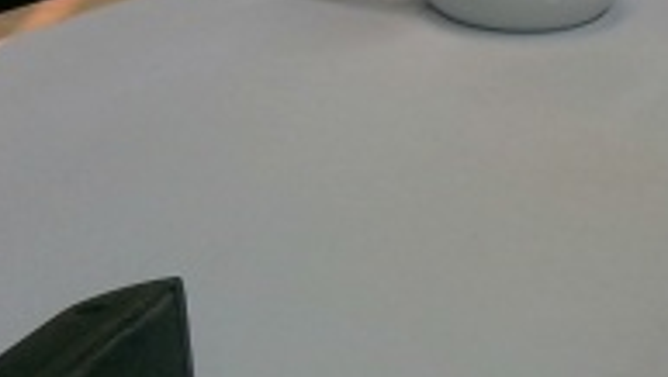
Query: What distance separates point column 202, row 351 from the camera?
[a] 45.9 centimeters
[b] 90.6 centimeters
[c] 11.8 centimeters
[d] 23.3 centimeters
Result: [d] 23.3 centimeters
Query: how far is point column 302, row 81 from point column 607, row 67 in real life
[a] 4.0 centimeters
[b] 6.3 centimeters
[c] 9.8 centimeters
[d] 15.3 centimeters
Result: [d] 15.3 centimeters
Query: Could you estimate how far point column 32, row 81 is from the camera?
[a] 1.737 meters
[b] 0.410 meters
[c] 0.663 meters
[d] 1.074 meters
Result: [b] 0.410 meters
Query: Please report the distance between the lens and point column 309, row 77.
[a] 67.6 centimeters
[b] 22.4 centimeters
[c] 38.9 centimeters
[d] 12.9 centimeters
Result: [c] 38.9 centimeters
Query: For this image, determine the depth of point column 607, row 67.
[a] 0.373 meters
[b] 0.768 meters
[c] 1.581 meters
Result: [a] 0.373 meters
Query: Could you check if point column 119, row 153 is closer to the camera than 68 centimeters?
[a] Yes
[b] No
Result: [a] Yes
